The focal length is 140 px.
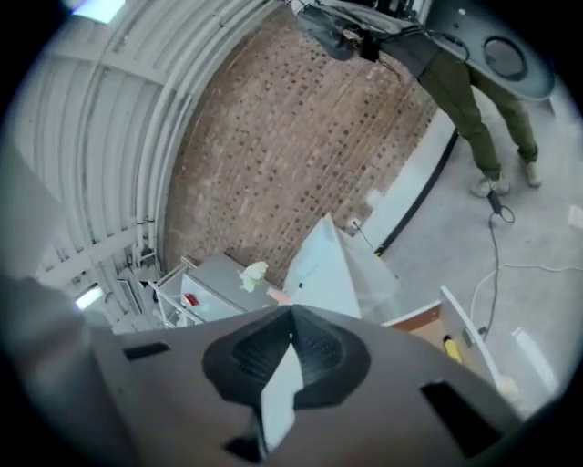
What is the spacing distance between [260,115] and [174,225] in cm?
176.4

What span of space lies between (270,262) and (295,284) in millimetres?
794

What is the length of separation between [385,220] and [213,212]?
181.7 centimetres

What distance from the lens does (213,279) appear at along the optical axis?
46.15 inches

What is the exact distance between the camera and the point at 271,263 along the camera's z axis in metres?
1.560

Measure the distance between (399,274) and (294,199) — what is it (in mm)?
1131

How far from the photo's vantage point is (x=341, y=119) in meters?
0.964

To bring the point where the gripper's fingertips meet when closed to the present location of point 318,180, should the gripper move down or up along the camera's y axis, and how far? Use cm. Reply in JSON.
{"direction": "up", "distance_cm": 55.1}

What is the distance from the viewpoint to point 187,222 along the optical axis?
1.535m

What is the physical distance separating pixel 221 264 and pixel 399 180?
6.511ft

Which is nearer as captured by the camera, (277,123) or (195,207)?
(277,123)

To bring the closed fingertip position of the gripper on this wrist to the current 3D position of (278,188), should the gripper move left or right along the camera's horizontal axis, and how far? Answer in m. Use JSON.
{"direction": "left", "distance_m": 0.128}

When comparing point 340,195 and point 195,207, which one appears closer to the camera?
point 340,195

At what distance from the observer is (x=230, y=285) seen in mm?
1228

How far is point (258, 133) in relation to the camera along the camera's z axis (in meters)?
1.096

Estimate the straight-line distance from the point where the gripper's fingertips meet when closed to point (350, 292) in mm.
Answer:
303

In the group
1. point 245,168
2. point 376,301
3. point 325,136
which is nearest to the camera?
point 376,301

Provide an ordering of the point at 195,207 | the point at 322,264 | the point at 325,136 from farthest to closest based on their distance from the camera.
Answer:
the point at 195,207
the point at 325,136
the point at 322,264

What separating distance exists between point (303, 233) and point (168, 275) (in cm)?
174.5

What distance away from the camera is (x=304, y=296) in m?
0.587

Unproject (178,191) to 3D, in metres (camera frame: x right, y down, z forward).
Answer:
(-1.420, -0.554, 1.401)

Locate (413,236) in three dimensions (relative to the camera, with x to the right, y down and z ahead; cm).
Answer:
(106.5, 1.2, 99.6)

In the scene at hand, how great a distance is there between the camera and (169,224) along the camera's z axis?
159.9 cm

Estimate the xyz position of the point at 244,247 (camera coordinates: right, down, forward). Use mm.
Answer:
(-552, 142, 1539)

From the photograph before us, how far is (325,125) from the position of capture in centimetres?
100.5

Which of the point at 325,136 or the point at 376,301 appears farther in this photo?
the point at 325,136

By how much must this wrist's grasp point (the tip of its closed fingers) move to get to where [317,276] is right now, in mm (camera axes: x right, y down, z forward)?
(117, 131, 488)
